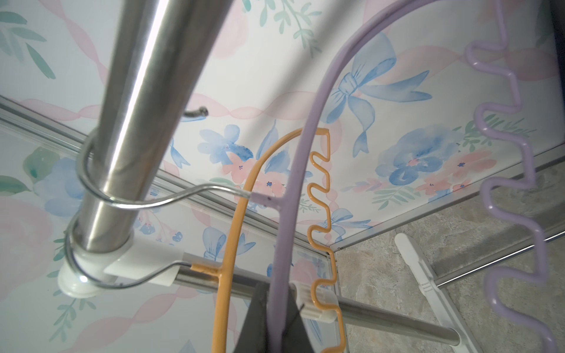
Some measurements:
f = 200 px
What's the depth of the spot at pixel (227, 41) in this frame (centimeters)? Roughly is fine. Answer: ~29 centimeters
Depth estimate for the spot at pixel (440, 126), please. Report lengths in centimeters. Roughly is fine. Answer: ~36 centimeters
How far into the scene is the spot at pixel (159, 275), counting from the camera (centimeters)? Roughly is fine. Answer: ~12 centimeters
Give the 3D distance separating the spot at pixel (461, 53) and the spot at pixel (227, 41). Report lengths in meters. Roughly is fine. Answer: ~0.34 meters
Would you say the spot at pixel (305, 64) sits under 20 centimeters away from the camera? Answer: No
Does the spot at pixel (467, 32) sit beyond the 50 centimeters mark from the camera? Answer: No
